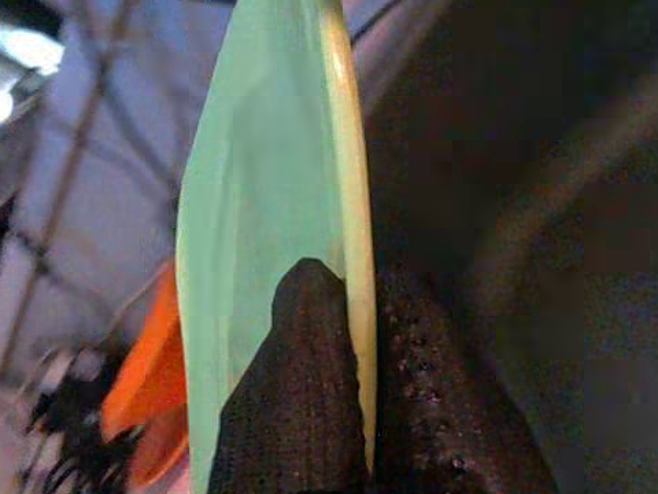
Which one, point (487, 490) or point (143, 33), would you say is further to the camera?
point (143, 33)

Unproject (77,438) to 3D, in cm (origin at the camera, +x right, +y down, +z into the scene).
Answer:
(-32.3, 24.5, 69.2)

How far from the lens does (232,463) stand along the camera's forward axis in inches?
2.43

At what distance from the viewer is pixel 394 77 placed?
387 mm

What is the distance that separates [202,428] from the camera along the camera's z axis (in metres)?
0.225

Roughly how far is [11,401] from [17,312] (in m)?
0.218

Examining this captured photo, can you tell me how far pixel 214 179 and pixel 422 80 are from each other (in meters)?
0.223

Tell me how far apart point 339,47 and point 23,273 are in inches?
27.43

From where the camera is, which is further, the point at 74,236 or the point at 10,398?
the point at 10,398

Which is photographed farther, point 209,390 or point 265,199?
point 209,390

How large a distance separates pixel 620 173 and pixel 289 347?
1.236 ft

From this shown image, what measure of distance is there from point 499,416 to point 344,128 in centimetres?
4.4

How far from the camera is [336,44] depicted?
0.273ft

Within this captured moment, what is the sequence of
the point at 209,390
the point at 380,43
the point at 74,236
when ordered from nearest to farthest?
the point at 209,390, the point at 380,43, the point at 74,236

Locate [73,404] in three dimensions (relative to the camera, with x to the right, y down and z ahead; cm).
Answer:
(-32.8, 20.1, 69.1)

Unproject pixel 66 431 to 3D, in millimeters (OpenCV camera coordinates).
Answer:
(-340, 238, 697)

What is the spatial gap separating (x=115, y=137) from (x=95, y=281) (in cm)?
22.7

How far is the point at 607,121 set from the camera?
1.249 feet

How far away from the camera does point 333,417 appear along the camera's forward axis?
0.062m

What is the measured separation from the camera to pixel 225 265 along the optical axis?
208mm

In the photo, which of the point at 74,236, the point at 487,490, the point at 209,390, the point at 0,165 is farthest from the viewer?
the point at 74,236

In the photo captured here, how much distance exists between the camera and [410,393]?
66 mm

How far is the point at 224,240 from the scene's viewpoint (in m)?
0.208
